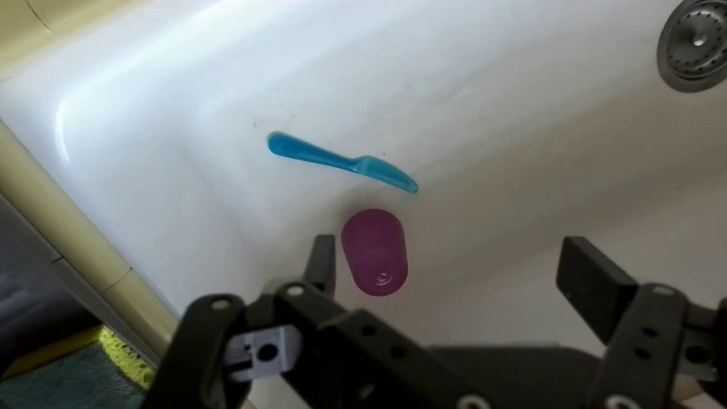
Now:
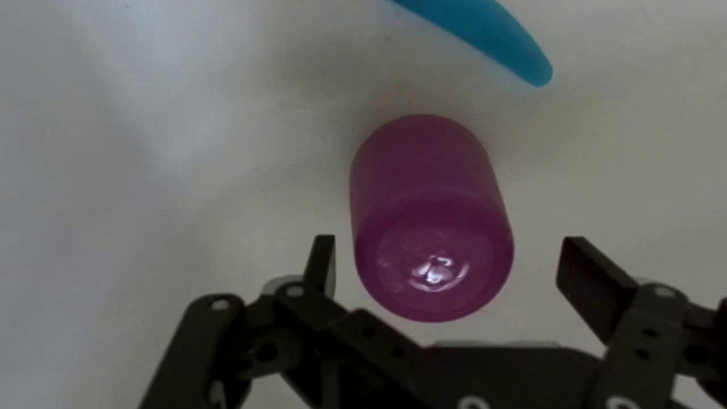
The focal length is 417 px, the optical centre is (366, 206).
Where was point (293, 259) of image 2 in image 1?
hidden
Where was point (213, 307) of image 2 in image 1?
on the gripper
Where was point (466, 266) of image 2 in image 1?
[391, 275]
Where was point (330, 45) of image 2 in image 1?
[325, 189]
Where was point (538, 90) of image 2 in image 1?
[414, 195]
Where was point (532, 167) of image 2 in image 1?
[419, 223]
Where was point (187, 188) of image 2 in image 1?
[265, 256]
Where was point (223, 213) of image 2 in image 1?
[282, 264]
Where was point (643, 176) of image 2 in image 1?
[466, 219]
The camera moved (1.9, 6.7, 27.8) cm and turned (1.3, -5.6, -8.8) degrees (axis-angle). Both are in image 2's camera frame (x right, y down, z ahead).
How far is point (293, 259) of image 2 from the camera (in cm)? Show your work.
In image 1: hidden, so can't triangulate
Depth ~ 25.6 cm
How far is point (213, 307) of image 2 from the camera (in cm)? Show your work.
In image 1: it moves with the camera, so can't triangulate
Depth ~ 10.5 cm
